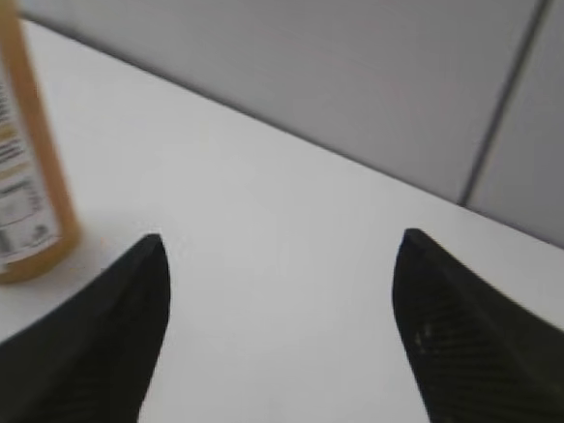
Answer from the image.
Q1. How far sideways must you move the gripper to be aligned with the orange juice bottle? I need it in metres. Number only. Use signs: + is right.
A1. -0.111

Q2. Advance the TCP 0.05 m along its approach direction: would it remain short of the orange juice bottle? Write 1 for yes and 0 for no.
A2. 1

